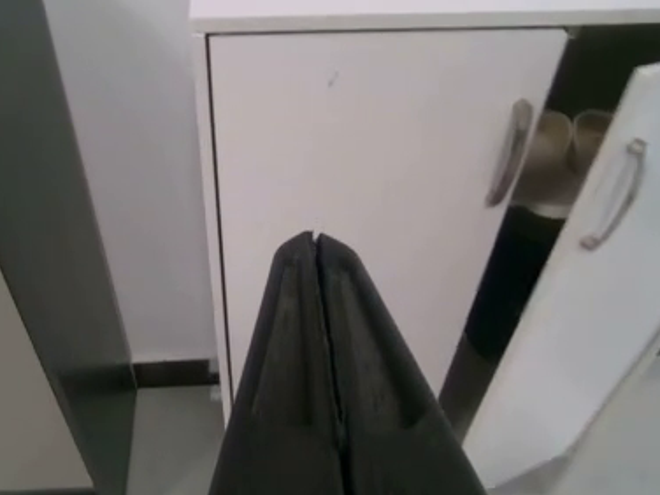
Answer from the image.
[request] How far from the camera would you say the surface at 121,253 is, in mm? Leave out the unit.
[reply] 878
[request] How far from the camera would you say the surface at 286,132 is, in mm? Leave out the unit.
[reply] 472
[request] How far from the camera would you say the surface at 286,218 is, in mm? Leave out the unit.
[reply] 525
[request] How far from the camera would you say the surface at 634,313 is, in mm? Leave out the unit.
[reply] 670
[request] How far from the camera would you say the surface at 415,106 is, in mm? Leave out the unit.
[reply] 476
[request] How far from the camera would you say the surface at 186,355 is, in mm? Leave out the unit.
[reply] 1045
